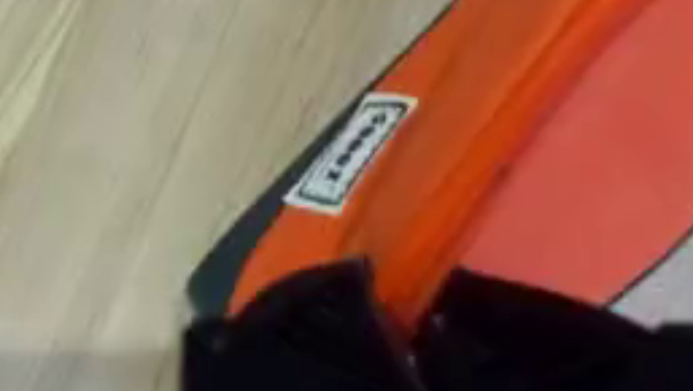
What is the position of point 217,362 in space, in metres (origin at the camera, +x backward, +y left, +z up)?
(-0.131, 0.017, -0.022)

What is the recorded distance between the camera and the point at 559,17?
222 millimetres

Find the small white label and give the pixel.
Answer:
(349,152)

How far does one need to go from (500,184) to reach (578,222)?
3.0 centimetres

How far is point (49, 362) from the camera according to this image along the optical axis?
263 millimetres

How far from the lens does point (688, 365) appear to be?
13.1cm

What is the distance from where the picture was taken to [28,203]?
275 millimetres

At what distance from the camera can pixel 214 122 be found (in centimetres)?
29.1

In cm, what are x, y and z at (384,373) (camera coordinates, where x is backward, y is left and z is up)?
(-13.0, -0.5, -2.3)

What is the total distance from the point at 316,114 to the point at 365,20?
0.035 m

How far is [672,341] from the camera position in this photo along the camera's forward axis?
13.6 cm

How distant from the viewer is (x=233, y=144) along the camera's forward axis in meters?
0.290

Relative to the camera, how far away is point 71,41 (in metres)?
0.291

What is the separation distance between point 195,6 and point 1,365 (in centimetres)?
12.3

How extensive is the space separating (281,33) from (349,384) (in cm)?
19.1
